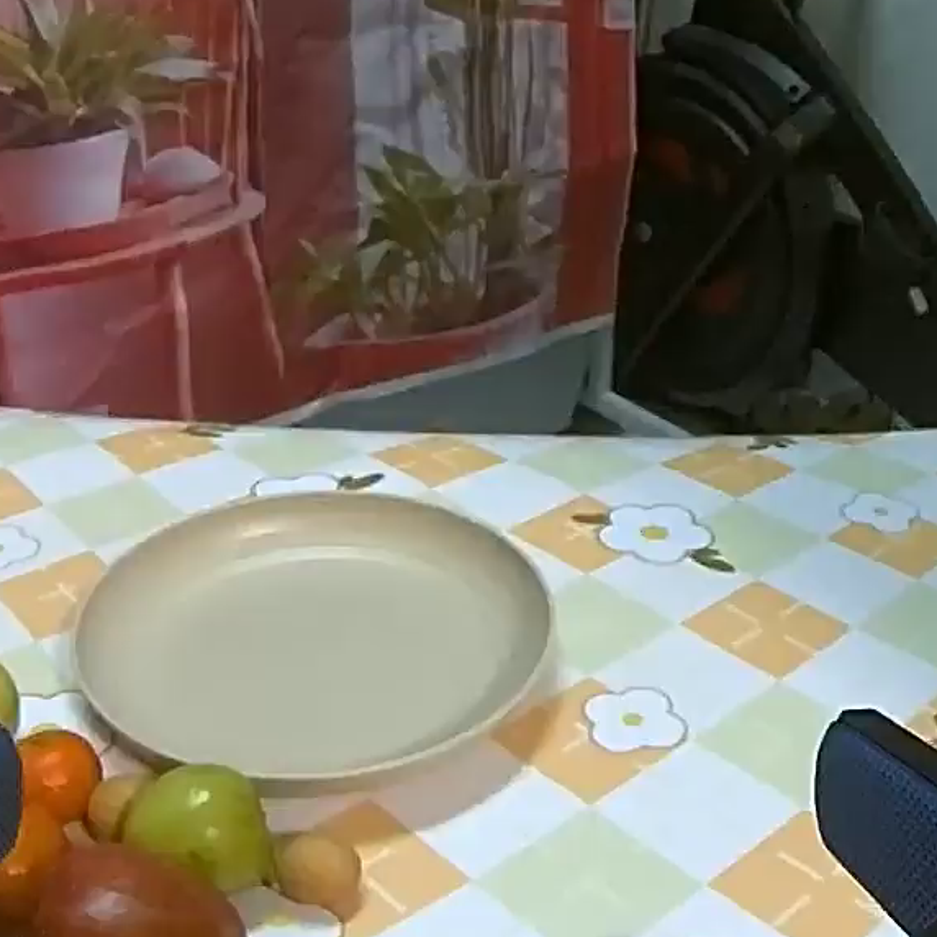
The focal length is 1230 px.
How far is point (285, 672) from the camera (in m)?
0.488
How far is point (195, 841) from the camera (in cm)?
36.8
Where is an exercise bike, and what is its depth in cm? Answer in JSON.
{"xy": [788, 248], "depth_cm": 141.4}
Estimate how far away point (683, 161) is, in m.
1.480
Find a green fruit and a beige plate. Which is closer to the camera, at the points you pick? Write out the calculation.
Green fruit: at (197, 818), depth ≈ 37.1 cm
Beige plate: at (289, 639), depth ≈ 50.8 cm
Compare the depths: 37.1 < 50.8
Closer: green fruit
